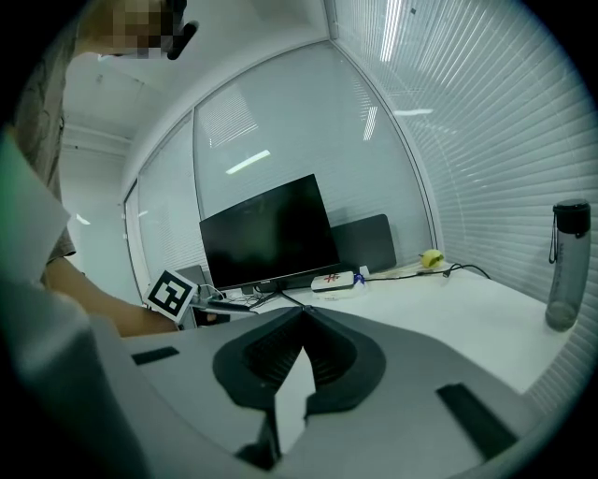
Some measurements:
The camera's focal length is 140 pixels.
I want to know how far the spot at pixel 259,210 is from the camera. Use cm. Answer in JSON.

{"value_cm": 56.2}

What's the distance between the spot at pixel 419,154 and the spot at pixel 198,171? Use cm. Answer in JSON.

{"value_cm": 133.4}

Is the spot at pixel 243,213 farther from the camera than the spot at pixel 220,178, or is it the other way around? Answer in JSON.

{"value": "spot at pixel 220,178"}

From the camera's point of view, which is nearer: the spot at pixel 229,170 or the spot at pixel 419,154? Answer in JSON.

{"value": "spot at pixel 419,154"}

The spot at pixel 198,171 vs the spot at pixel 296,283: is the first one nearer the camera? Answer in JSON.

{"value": false}

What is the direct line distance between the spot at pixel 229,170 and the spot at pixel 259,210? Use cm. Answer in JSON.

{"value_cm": 44.8}

